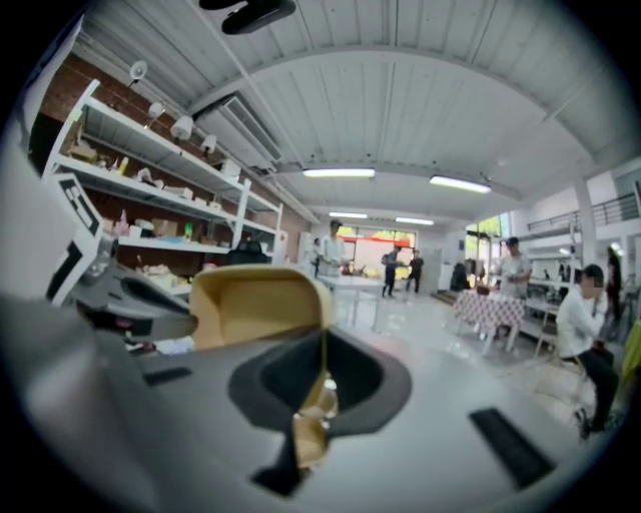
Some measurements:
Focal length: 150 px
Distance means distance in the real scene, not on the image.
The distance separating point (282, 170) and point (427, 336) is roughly 4.02 metres.
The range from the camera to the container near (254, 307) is 0.15 metres.
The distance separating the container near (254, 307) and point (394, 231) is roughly 5.86 metres.
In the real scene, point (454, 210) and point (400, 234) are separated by 2.08 metres, point to point.
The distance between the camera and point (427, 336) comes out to 1.91 metres.
